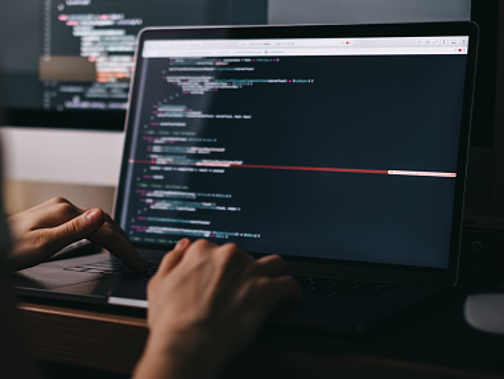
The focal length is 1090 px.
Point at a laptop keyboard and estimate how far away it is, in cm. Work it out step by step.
Position in the image: (304, 280)
Edge pixels: (66, 267), (396, 285)
Apparent size = √((396 − 66)² + (285 − 267)²) = 330 px
Physical size ≈ 27.9 cm
Depth = focal length × physical size / apparent size = 1090 × 27.9 / 330 = 92.2 cm
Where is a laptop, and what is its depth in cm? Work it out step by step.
Position in the image: (294, 161)
Edge pixels: (17, 276), (469, 130)
Apparent size = √((469 − 17)² + (276 − 130)²) = 475 px
Physical size ≈ 44.8 cm
Depth = focal length × physical size / apparent size = 1090 × 44.8 / 475 = 102.8 cm
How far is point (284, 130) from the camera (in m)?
1.051
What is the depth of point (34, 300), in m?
0.899
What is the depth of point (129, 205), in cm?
110.8
